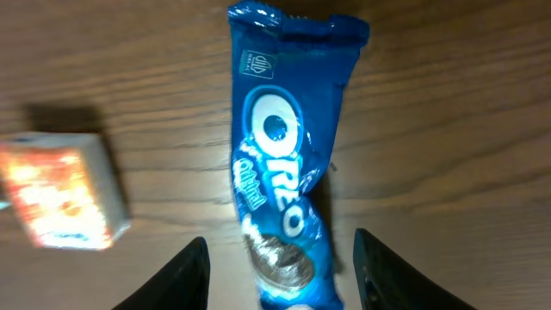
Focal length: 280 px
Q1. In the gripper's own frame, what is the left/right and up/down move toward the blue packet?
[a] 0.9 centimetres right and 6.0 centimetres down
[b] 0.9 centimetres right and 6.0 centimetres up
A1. b

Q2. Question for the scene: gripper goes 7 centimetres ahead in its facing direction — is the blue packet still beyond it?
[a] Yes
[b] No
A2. b

